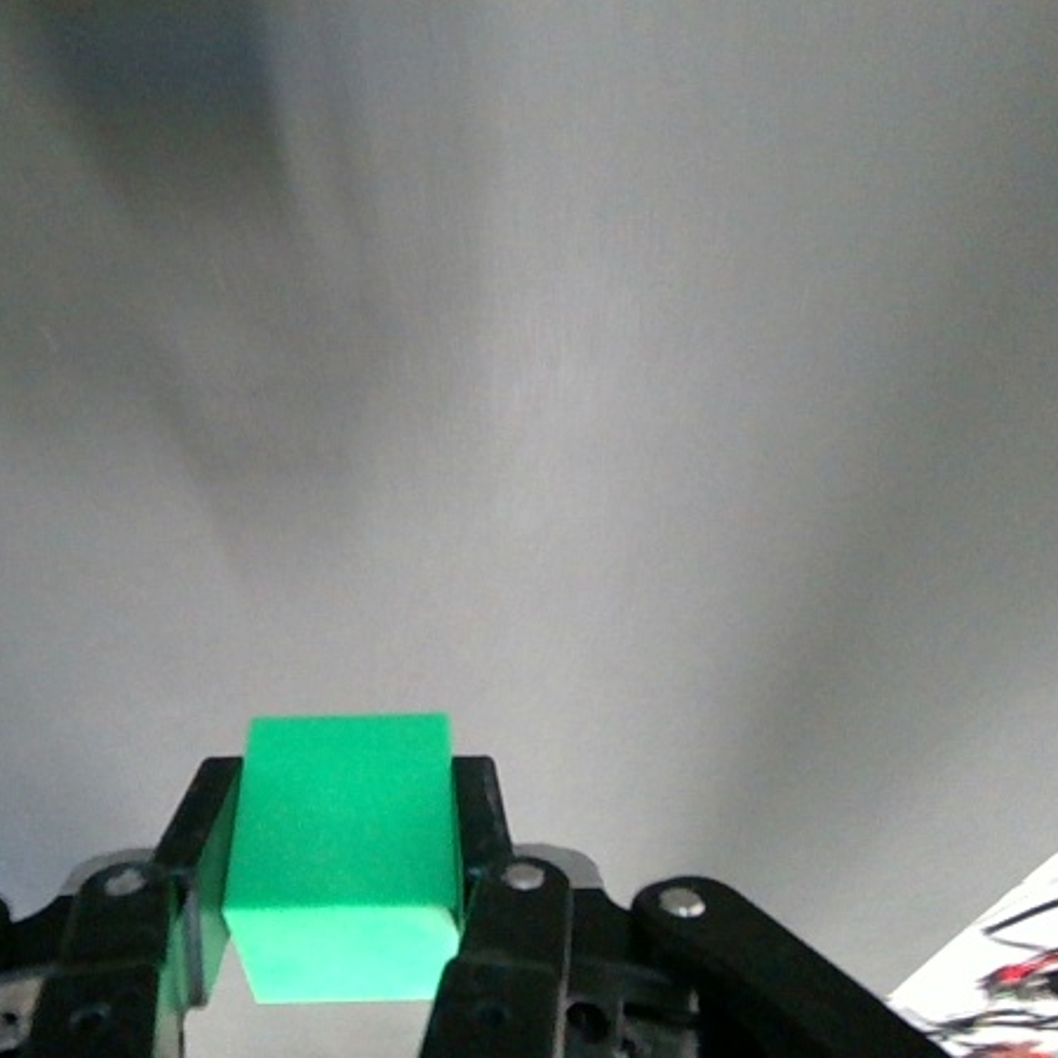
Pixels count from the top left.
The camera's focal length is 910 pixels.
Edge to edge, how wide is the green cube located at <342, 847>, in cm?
I'd estimate 3.4 cm.
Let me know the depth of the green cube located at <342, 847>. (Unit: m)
It's roughly 0.134 m from the lens.
